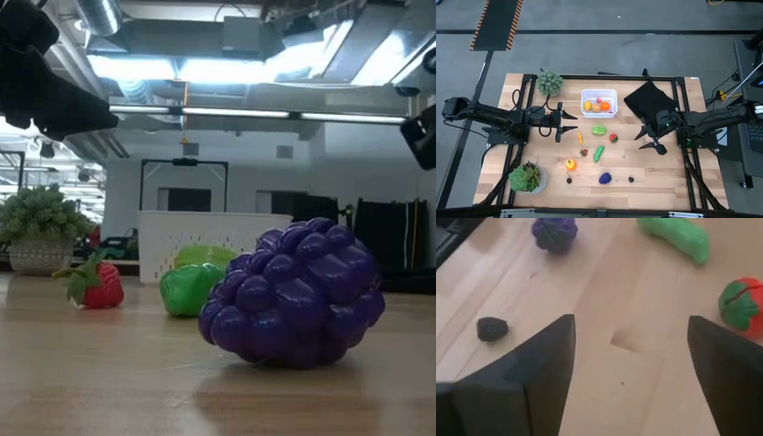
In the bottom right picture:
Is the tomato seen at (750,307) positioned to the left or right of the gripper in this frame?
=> right
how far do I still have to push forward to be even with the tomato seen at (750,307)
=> 92 millimetres
